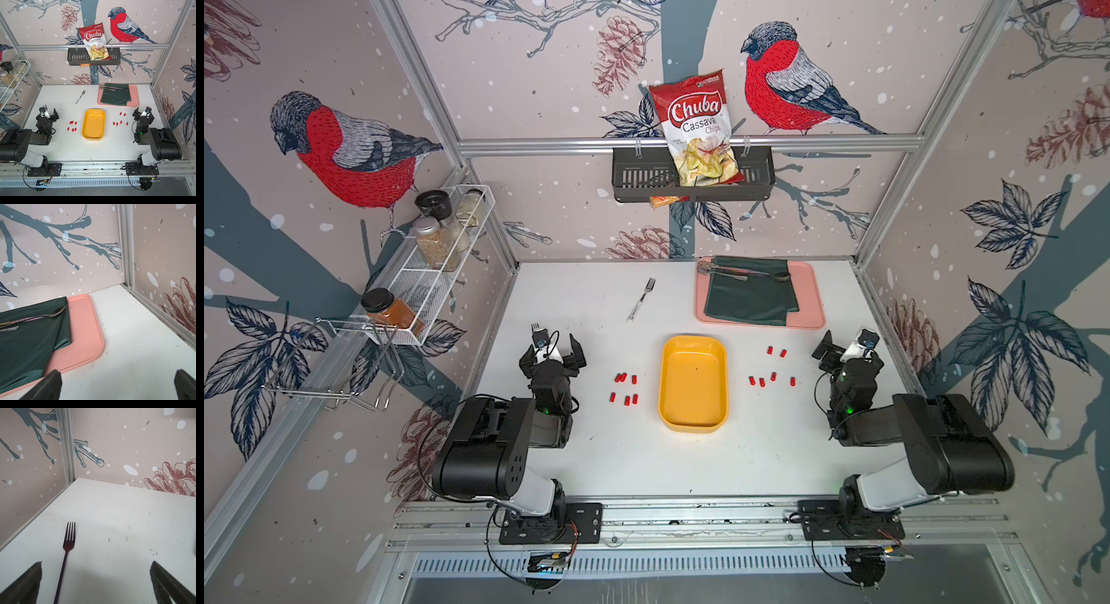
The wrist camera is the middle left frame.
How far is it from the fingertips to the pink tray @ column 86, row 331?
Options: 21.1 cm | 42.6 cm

21.1 cm

